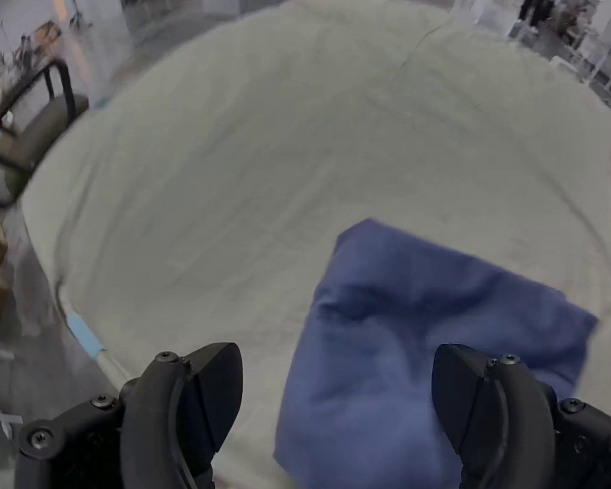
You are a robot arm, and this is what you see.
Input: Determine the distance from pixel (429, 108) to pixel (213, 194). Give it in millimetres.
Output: 274 millimetres
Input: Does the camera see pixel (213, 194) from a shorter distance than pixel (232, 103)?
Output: Yes
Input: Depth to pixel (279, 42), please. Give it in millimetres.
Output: 368 millimetres
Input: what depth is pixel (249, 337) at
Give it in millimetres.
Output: 183 millimetres
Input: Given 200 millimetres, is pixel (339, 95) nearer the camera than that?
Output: No
